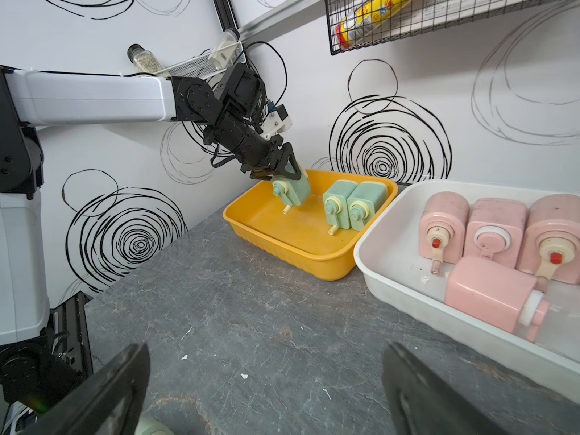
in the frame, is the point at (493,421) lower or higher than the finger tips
lower
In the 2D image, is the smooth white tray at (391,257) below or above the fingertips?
above
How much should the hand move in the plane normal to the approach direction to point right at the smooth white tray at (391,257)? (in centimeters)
right 21.3 cm; down 15.4 cm
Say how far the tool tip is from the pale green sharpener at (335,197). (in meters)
~0.423 m
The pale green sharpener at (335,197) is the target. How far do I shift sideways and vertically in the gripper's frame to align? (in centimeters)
right 13.8 cm; down 9.6 cm
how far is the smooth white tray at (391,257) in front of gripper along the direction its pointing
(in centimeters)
~27.9 cm
